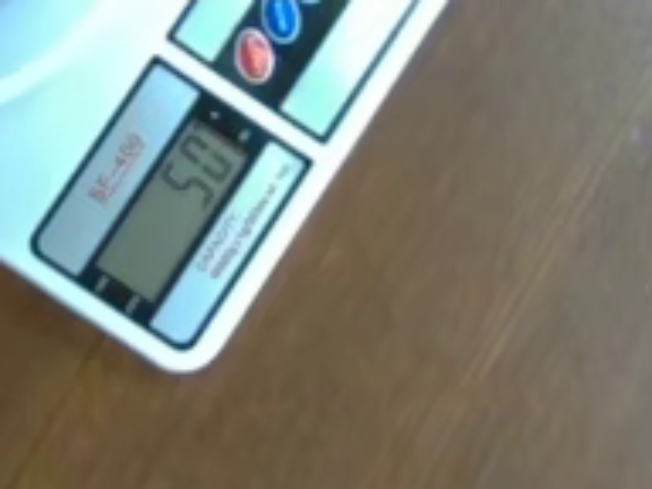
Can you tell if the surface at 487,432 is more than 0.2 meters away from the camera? yes
